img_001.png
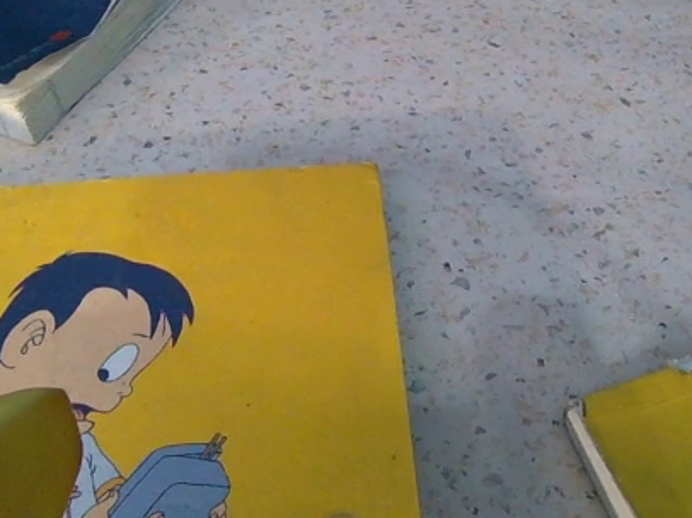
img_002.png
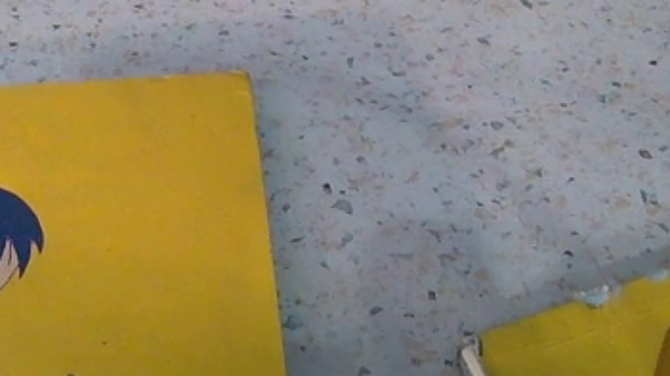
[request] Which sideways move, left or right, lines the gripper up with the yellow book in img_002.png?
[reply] left
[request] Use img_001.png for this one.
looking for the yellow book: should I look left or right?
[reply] left
